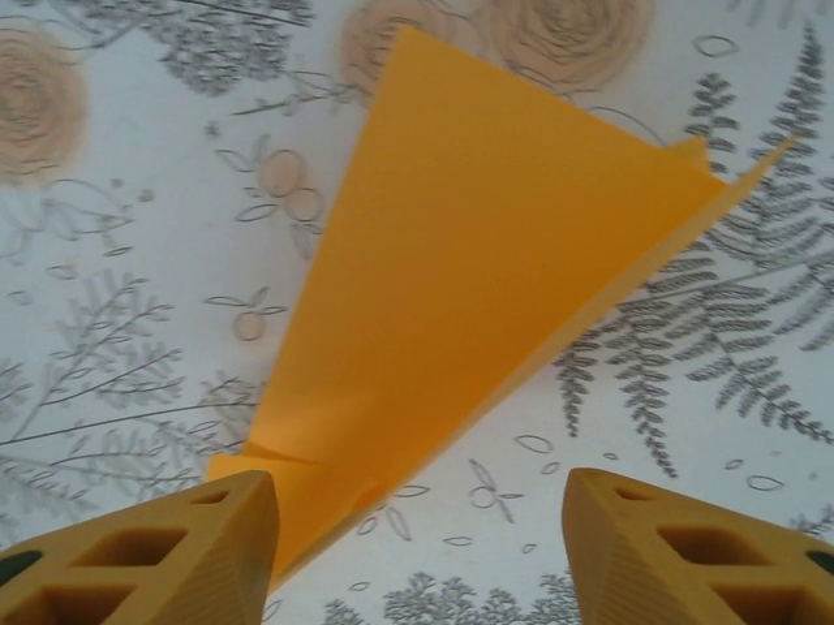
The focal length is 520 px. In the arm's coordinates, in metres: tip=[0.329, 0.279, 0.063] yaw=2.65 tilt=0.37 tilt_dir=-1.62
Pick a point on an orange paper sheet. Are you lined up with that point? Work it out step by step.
Orange paper sheet: pixel (499, 215)
Spot straight below the gripper: (447, 417)
Gap right in the image ≈ 0.012 m
Gap up in the image ≈ 0.053 m
Image right, in the arm's axes = (cos(yaw), sin(yaw)) = (cos(2.65), sin(2.65)) = (-0.882, 0.472)
Image up, in the arm's axes = (-sin(yaw), cos(yaw)) = (-0.472, -0.882)
Move = gap right × image right + gap up × image up = 0.012 × (-0.882, 0.472) + 0.053 × (-0.472, -0.882) = (-0.036, -0.041) m
Goal = tip + move = (0.329, 0.279) + (-0.036, -0.041) = (0.293, 0.238) m
Distance to move = √((-0.036)² + (-0.041)²) = 0.055 m
Lined up (within 0.02 m)? 0.055 ≥ 0.02, so no
